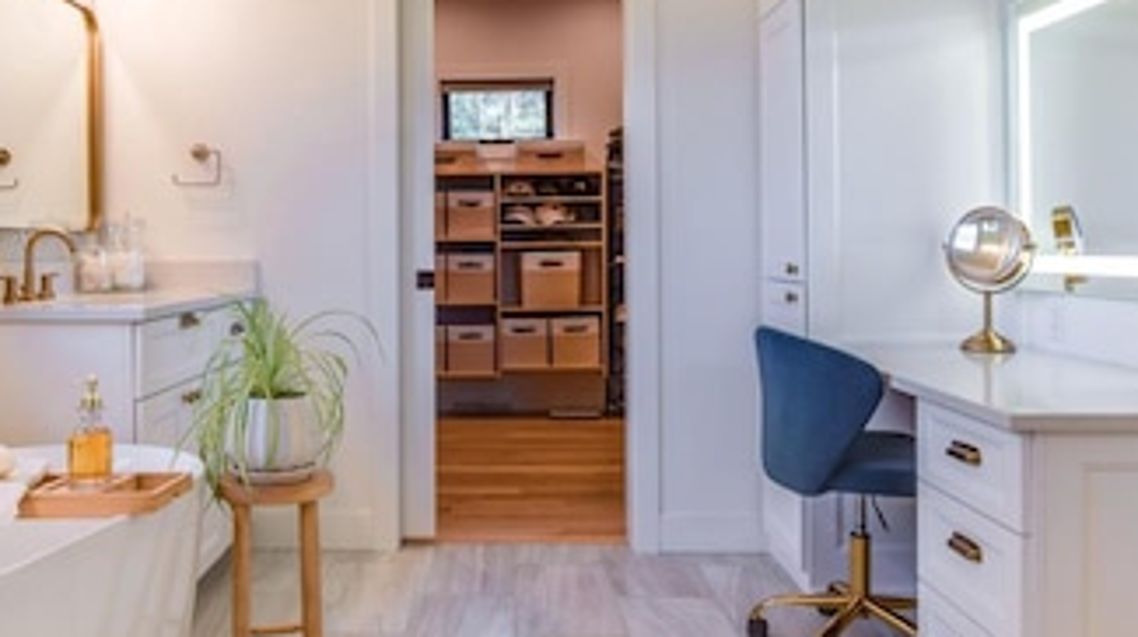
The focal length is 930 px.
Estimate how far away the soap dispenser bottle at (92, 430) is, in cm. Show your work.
Edge pixels: (89, 376), (89, 484)
Actual size ~ 19.8 cm
Apparent size = 484 - 376 = 108 px
Depth = focal length * actual size / apparent size = 930 * 19.8 / 108 = 170.5 cm
